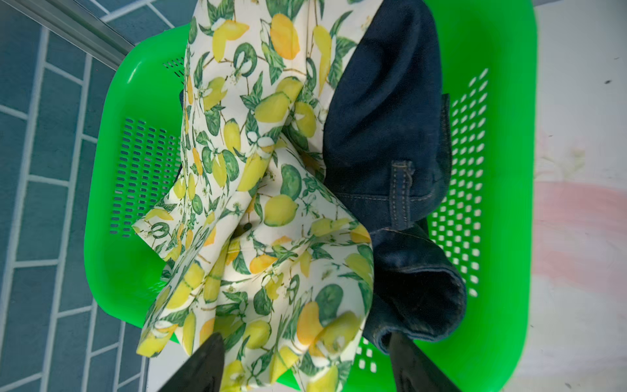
> Suppose the cream lemon-print skirt near (265, 203) got nudged directly toward the dark navy denim skirt near (383, 118). Would it move to the right or left in the image?
right
> With the camera's leftward direction counted as positive, is the sideways correction the gripper needs to line up with the dark navy denim skirt near (383, 118) negative or positive?
negative
> If your eyes travel up the frame, which of the cream lemon-print skirt near (265, 203) or the dark navy denim skirt near (383, 118) is the final one they meet?
the dark navy denim skirt
